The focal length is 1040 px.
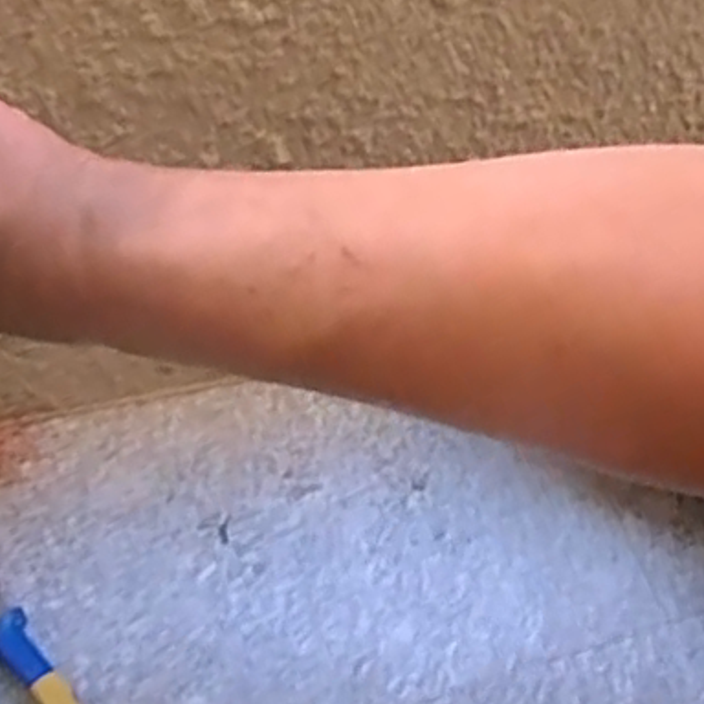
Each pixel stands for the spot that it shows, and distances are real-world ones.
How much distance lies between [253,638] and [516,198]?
0.318 meters

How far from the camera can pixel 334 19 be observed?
412 mm

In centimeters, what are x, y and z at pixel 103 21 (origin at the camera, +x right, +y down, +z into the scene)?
(-8.9, -12.0, 38.8)

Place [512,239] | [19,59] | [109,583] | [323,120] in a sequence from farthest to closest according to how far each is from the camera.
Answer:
1. [109,583]
2. [323,120]
3. [19,59]
4. [512,239]

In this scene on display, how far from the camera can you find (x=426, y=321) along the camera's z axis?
0.793 feet

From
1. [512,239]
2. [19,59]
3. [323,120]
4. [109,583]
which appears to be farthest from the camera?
[109,583]

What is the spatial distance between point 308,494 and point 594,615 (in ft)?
0.525

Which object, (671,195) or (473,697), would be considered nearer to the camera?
(671,195)

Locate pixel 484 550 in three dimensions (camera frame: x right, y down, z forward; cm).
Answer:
(6.9, 10.4, 53.5)

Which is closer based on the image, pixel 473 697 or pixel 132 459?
pixel 473 697

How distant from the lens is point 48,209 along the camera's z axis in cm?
25.6

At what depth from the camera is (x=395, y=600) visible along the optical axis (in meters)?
0.518

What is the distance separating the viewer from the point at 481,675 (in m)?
0.496

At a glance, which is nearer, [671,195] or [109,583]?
[671,195]

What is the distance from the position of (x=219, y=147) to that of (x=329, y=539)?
20.7 cm

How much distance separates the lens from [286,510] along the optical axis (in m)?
0.544

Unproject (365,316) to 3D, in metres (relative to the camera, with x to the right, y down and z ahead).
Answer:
(0.003, -0.008, 0.246)

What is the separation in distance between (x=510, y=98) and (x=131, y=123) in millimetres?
169

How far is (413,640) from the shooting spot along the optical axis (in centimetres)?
50.6

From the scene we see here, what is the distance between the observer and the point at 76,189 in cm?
26.0

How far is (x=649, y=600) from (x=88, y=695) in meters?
0.278

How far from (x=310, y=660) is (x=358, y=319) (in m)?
0.297

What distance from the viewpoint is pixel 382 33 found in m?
0.424
